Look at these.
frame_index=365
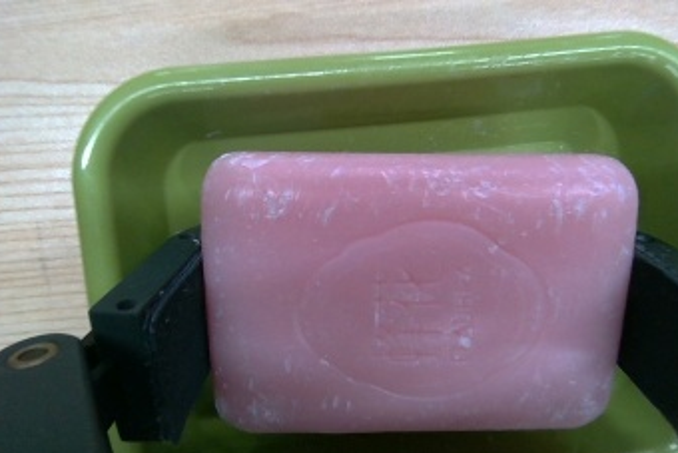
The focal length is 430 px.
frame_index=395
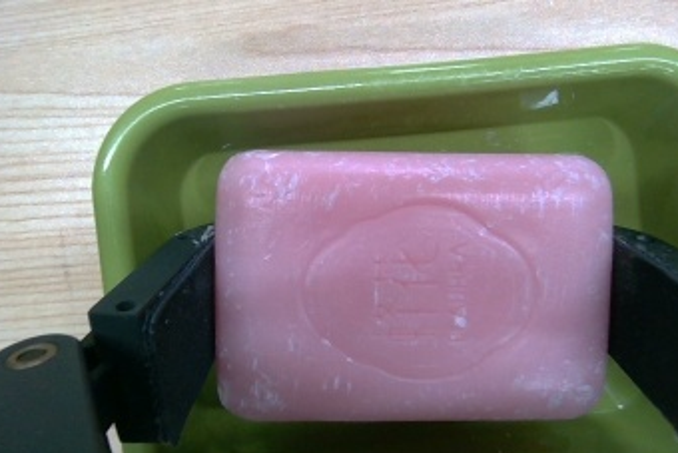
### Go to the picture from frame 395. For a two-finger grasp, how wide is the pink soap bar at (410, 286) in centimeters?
4.6

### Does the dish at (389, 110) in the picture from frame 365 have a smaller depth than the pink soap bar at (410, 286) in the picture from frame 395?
No

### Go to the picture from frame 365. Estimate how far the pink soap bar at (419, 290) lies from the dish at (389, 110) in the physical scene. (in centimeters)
4.4

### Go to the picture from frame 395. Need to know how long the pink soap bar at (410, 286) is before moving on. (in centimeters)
6.9

